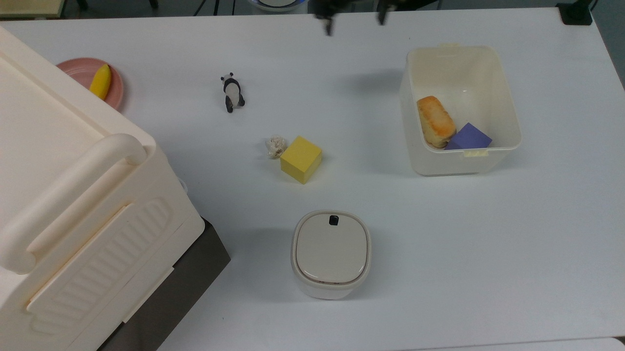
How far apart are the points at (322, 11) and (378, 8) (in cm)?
11.2
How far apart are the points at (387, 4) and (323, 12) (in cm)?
10.4
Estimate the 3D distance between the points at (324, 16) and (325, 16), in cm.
0.4
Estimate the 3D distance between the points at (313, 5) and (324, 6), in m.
0.02
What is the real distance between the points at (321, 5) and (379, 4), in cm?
11.6
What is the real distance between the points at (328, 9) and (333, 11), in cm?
0.8
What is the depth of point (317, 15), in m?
0.66
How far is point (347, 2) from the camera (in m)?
0.65
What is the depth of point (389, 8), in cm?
69.8
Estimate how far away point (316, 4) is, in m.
0.64
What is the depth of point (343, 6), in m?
0.65
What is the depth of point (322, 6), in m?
0.64
